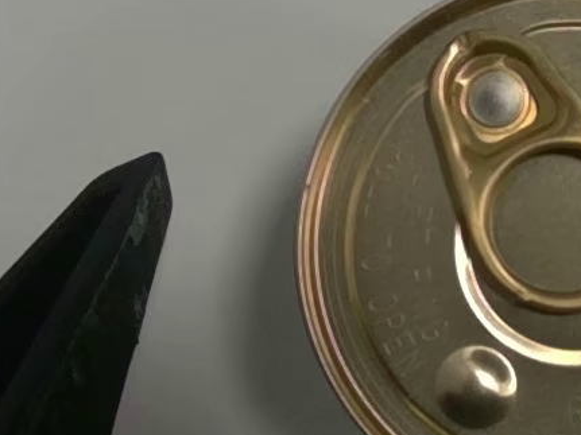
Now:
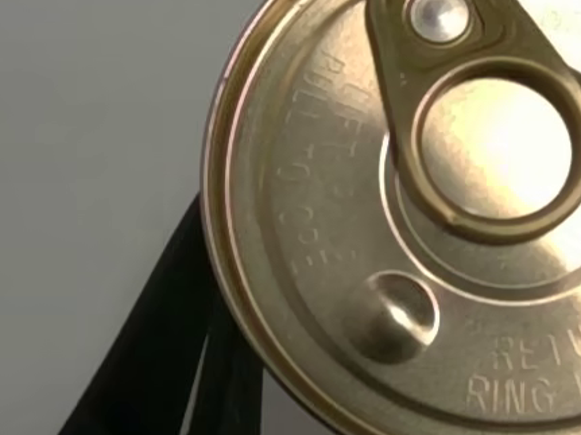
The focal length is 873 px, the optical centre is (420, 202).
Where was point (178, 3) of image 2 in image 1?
out of view
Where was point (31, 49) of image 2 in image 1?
out of view
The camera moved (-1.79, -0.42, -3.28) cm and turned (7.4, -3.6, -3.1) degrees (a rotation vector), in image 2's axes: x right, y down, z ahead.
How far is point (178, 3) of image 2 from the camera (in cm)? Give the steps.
In image 1: out of view, so can't triangulate
Depth by eye ~ 20.0 cm
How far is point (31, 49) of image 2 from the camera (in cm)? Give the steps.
In image 1: out of view, so can't triangulate
Depth by eye ~ 20.3 cm
